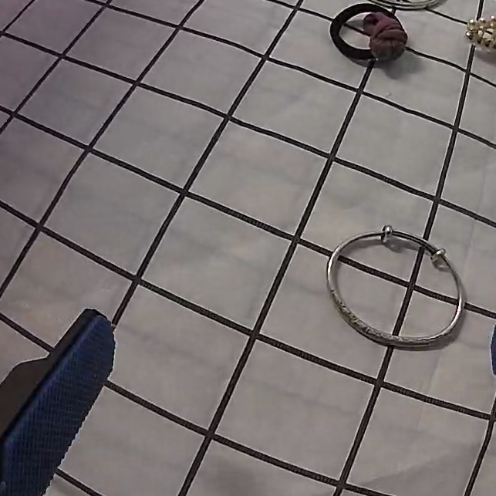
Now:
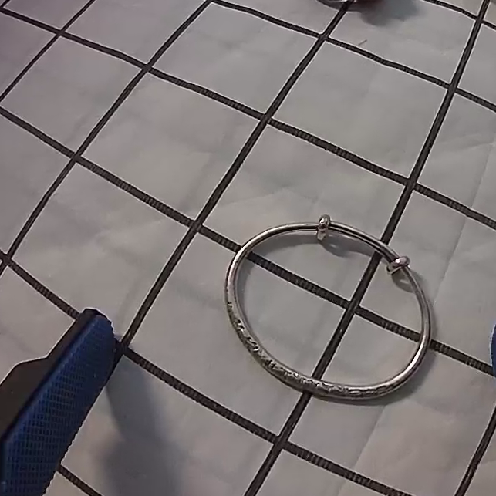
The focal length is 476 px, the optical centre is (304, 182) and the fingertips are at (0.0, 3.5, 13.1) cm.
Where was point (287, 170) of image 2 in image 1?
[352, 193]
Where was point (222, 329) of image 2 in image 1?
[328, 310]
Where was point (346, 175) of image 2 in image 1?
[393, 195]
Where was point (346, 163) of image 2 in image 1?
[392, 187]
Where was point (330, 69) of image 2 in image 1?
[370, 117]
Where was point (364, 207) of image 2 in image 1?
[409, 217]
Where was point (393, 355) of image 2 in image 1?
[442, 315]
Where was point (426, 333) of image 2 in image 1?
[460, 299]
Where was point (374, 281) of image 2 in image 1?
[422, 267]
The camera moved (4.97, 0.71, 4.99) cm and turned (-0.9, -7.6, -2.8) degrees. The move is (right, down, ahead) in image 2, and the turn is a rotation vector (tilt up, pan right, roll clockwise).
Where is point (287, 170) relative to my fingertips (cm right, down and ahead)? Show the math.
In image 1: (352, 193)
Lens distortion: small
With the camera's turn undone = (352, 193) rotated by (0.9, 7.6, 2.8) degrees = (417, 190)
Shift in x = 417 - 287 = 130 px
Pixels from centre = 417 - 304 = 113 px
Depth = (focal length × move right - pixels from centre × move ahead) / shift = (476 × 4.97 - 113 × 4.99) / 130 = (2365.72 - 563.87) / 130 = 1801.85 / 130 = 13.9 cm
Right of the camera = (x - centre x) × depth / focal length = (287 - 304) × 13.9 / 476 = -0.5 cm
Down from the camera = (y - centre y) × depth / focal length = (170 - 182) × 13.9 / 476 = -0.4 cm
Offset = (right, down, depth) - fingertips = (-0.5, -0.4, 13.9) - (0.0, 3.5, 13.1) = (-0.5, -3.9, 0.8) cm
If I closed now, would that point be between the fingertips? no
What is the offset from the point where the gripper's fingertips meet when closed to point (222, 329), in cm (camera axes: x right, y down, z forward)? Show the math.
In image 1: (328, 310)
Lens distortion: small
With the camera's turn undone = (328, 310) rotated by (0.9, 7.6, 2.8) degrees = (386, 306)
Shift in x = 386 - 222 = 164 px
Pixels from centre = 386 - 304 = 82 px
Depth = (focal length × move right - pixels from centre × move ahead) / shift = (476 × 4.97 - 82 × 4.99) / 164 = (2365.72 - 409.18) / 164 = 1956.54 / 164 = 11.9 cm
Right of the camera ≈ -2.2 cm
Down from the camera ≈ 3.9 cm
Offset = (right, down, depth) - fingertips = (-2.2, 3.9, 11.9) - (0.0, 3.5, 13.1) = (-2.2, 0.4, -1.2) cm
If I closed now, would that point be between the fingertips? maybe
